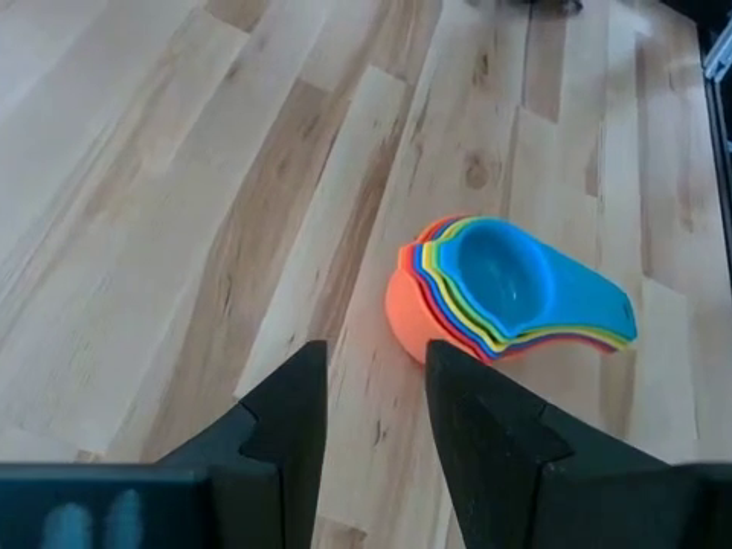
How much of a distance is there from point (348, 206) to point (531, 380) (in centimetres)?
16.4

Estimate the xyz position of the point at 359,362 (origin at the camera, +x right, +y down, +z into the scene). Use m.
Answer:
(-0.005, 0.051, 0.285)

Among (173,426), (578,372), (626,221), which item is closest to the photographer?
(173,426)

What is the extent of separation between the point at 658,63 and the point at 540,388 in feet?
1.446

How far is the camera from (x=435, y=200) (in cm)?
35.9

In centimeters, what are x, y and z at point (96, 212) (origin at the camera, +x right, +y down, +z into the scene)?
(-14.9, -3.4, 26.4)

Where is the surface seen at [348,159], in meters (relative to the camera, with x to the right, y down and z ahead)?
(-0.013, -0.080, 0.345)

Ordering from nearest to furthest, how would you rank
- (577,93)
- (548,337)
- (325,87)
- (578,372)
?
(548,337) < (578,372) < (325,87) < (577,93)

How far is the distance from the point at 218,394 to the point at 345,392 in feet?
0.226

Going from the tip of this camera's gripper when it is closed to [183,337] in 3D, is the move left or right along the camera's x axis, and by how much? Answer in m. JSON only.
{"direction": "left", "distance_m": 0.100}

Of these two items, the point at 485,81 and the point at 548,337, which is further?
the point at 485,81

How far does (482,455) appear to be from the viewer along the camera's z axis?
7.6 centimetres

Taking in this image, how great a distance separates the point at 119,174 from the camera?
0.278 m

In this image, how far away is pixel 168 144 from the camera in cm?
29.8

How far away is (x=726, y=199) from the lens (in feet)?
1.623

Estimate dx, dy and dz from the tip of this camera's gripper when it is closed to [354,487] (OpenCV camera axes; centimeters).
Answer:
(-1.0, 9.1, 14.6)

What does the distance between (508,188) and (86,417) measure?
1.062ft

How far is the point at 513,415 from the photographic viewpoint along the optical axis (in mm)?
72

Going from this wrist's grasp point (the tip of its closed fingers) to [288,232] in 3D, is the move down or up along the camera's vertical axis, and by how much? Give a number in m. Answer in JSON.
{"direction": "up", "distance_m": 0.046}

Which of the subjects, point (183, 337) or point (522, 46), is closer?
point (183, 337)

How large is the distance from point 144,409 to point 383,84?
0.958 feet

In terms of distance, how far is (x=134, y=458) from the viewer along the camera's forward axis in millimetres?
224

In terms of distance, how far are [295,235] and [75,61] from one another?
0.176 meters

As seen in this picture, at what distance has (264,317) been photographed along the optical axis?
0.275 metres

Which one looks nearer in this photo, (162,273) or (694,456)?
(162,273)

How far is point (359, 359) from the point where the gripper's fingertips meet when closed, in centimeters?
17.9

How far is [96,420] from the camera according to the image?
22.4 centimetres
